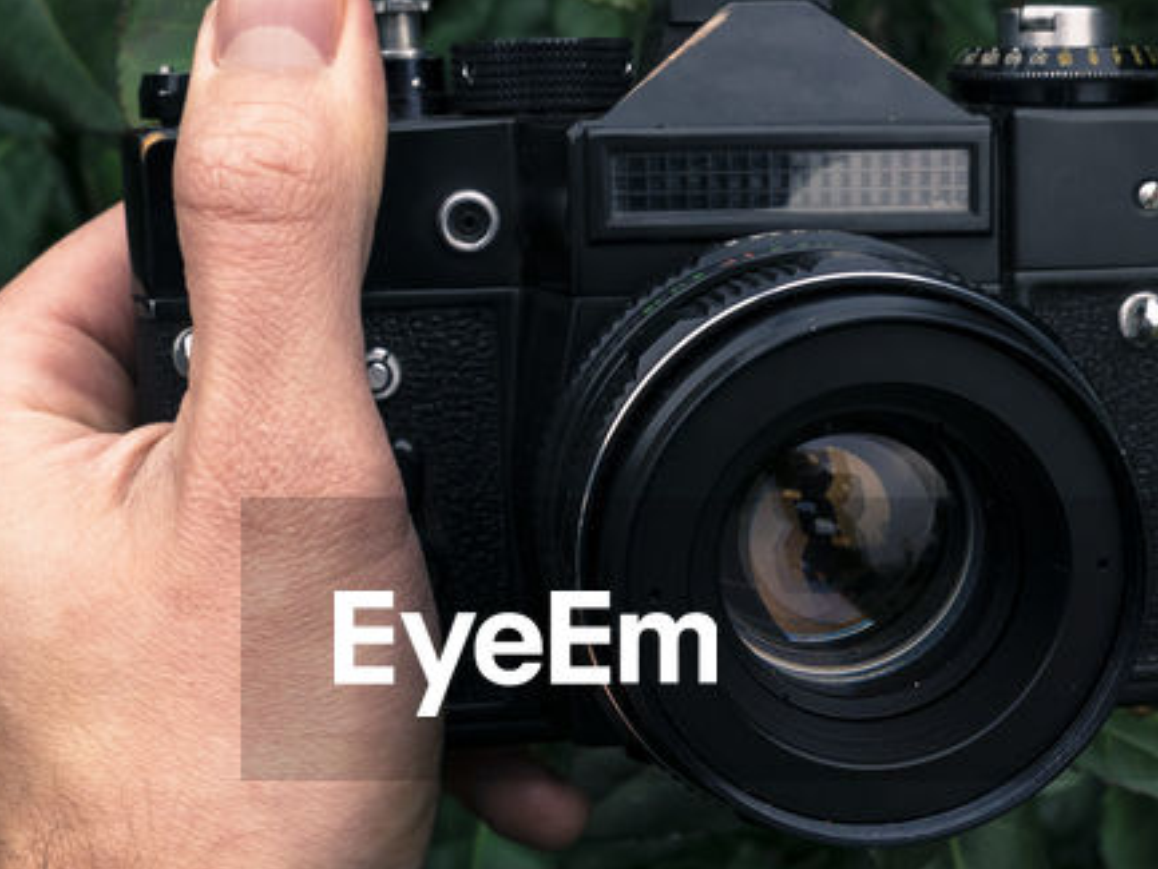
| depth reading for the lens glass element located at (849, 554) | 0.296 metres. |
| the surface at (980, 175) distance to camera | 0.295 metres. |
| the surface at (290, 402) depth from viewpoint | 0.261 metres. |
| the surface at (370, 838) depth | 0.280 metres. |
